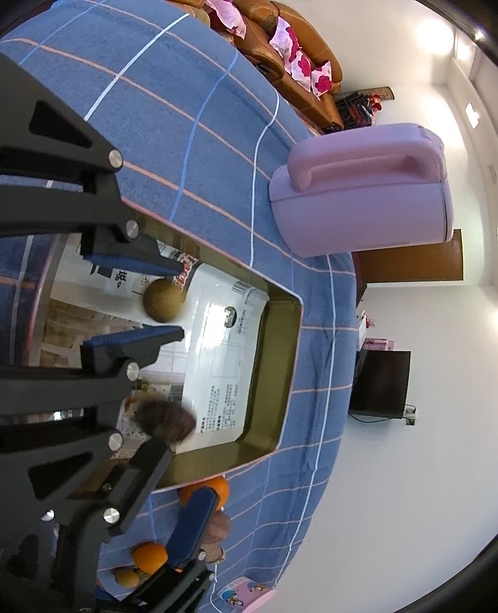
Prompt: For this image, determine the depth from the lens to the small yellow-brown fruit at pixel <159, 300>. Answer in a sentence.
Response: From the lens, the small yellow-brown fruit at pixel <159, 300> is about 10.7 centimeters away.

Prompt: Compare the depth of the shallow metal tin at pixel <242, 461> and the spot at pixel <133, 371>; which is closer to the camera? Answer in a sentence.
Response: Weighing the shallow metal tin at pixel <242, 461> against the spot at pixel <133, 371> for camera distance, the nearer is the spot at pixel <133, 371>.

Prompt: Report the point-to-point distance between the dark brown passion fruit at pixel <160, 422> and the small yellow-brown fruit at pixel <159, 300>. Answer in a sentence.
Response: The straight-line distance between the dark brown passion fruit at pixel <160, 422> and the small yellow-brown fruit at pixel <159, 300> is 7.7 centimeters.

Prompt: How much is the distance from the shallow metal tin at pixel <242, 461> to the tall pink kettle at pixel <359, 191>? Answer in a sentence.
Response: Measured in 3D, the distance from the shallow metal tin at pixel <242, 461> to the tall pink kettle at pixel <359, 191> is 26.8 centimeters.

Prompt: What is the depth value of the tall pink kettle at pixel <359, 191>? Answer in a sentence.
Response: The tall pink kettle at pixel <359, 191> is at a depth of 19.5 centimeters.

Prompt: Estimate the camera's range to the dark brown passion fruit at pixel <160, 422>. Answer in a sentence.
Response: The distance from the camera to the dark brown passion fruit at pixel <160, 422> is 12.4 centimeters.

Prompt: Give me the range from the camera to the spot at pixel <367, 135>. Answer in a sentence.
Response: The depth at the spot at pixel <367, 135> is 13.2 centimeters.

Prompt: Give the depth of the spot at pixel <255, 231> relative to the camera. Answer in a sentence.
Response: The range from the camera to the spot at pixel <255, 231> is 23.8 centimeters.

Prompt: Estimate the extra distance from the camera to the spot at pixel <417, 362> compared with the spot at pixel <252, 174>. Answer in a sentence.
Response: The difference in camera distance, the spot at pixel <417, 362> minus the spot at pixel <252, 174>, is 139.4 centimeters.

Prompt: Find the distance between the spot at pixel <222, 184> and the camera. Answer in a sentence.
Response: From the lens, the spot at pixel <222, 184> is about 20.0 centimeters away.

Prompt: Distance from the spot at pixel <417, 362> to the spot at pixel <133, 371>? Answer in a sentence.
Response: Going straight from the spot at pixel <133, 371> to the spot at pixel <417, 362> covers 237.2 centimeters.

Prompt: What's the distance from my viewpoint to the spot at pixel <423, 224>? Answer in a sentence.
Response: The camera's distance to the spot at pixel <423, 224> comes out to 17.3 centimeters.

